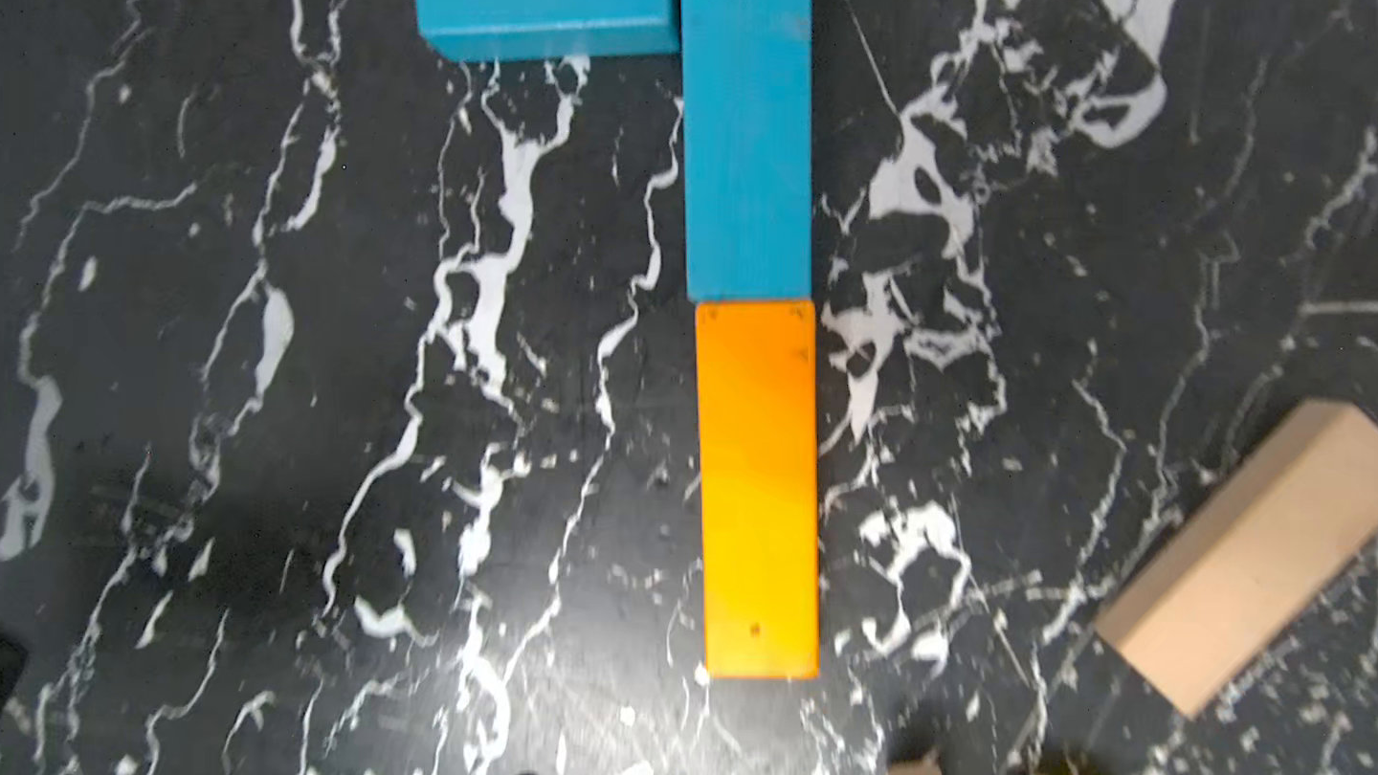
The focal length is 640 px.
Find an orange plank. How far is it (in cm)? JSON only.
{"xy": [758, 444], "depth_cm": 15.4}
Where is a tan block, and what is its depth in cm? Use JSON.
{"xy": [1326, 480], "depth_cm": 15.0}
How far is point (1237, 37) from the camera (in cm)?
15.4
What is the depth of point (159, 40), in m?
0.17
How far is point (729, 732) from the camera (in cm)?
17.9
